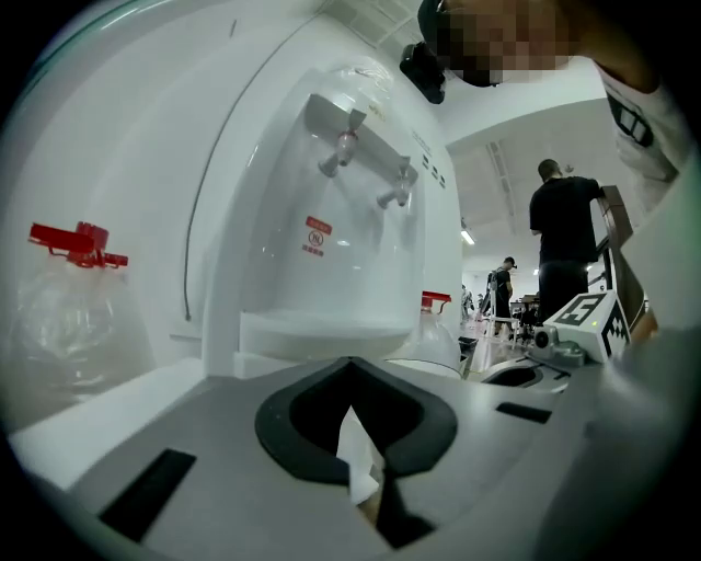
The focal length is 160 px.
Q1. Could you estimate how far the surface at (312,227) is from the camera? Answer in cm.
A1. 19.0

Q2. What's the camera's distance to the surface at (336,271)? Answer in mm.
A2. 208

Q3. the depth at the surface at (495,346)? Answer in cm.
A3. 191.6

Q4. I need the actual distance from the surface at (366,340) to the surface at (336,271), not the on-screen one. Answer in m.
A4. 0.093

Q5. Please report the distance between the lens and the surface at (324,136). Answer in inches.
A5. 7.7

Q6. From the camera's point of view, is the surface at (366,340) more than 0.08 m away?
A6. yes

